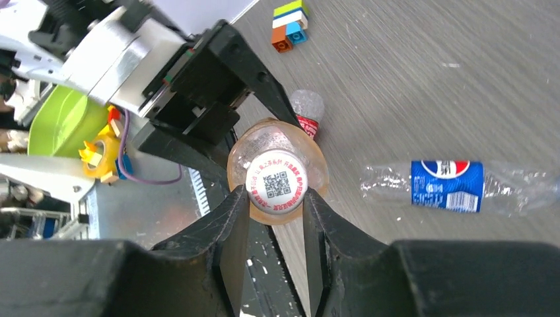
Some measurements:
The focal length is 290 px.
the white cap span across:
29 mm.
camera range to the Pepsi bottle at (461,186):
329 mm.
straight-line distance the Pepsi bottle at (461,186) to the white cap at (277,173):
288 mm.
